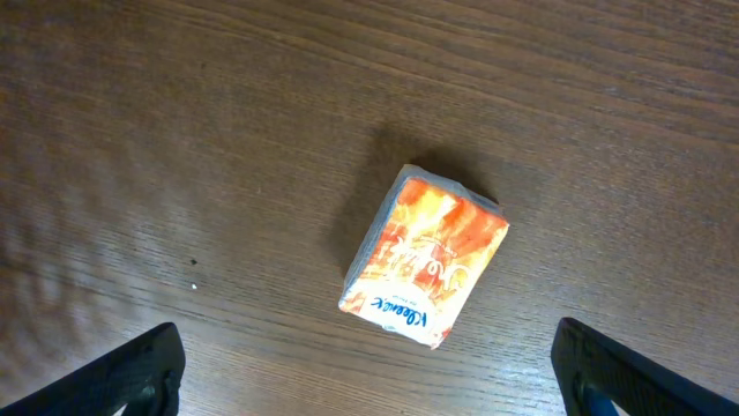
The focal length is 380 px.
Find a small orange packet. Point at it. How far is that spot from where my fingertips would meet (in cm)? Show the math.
Where the fingertips would meet: at (366, 341), depth ≈ 9.5 cm
Small orange packet: at (437, 231), depth ≈ 16.5 cm
Forward = object depth − fingertip depth = 16.5 − 9.5 = 7.0 cm
Right of the fingertips ≈ 3.0 cm
Down from the fingertips ≈ -2.4 cm
Straight-line distance = √(forward² + right² + down²) = √(7.0² + 3.0² + (-2.4)²) = 8.0 cm
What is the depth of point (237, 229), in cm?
20.5
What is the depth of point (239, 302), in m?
0.219
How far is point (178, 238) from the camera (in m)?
0.211
